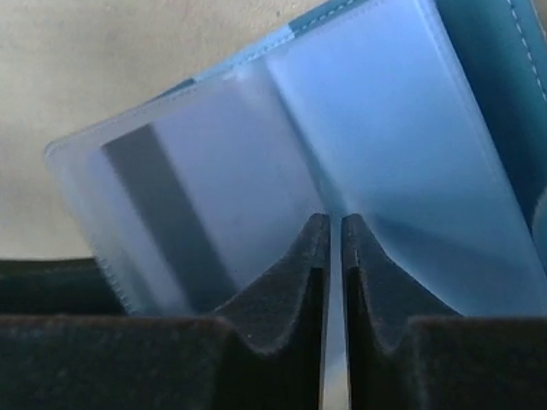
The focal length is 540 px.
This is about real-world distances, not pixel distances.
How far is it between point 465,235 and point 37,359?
99mm

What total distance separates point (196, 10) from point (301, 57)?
41mm

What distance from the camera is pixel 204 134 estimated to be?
13.5 cm

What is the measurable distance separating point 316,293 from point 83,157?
61 millimetres

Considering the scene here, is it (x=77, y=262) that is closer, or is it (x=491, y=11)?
(x=491, y=11)

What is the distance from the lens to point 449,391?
0.033 m

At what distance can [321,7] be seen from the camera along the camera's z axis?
132 mm

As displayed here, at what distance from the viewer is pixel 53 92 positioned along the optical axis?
214mm

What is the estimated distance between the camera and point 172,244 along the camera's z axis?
13.2 centimetres

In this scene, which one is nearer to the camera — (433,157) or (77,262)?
(433,157)

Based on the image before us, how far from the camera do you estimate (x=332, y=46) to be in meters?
0.129

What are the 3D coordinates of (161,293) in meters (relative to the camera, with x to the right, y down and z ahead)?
(-0.026, 0.021, 0.133)

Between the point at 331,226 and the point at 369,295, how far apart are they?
2.36 inches

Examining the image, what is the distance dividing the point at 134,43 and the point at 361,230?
10.1cm

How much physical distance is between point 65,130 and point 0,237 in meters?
0.107

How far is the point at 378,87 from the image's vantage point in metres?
0.120

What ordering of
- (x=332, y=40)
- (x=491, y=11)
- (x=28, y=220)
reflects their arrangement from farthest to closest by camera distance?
(x=28, y=220) → (x=332, y=40) → (x=491, y=11)

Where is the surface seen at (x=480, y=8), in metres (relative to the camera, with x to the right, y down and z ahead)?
(0.043, -0.041, 0.106)

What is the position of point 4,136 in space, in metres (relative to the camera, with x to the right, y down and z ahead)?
(-0.116, -0.030, 0.247)

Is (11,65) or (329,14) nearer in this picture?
(329,14)

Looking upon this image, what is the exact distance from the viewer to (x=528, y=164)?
0.109 metres

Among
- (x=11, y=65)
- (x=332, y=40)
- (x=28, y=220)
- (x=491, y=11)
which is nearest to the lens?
(x=491, y=11)

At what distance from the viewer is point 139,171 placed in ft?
0.416
